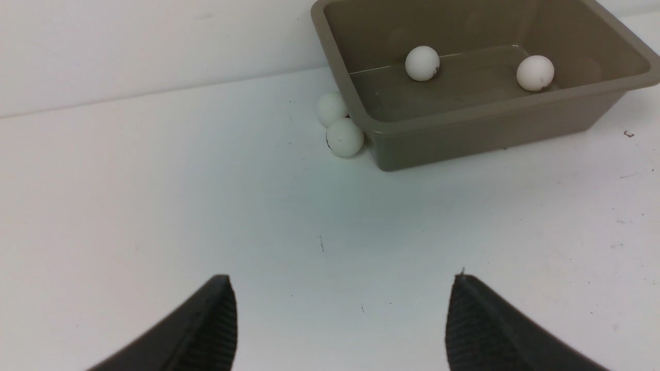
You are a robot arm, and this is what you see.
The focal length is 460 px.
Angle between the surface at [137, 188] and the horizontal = 0°
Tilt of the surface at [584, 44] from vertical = 6°
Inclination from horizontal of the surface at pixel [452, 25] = 88°
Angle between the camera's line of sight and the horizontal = 50°
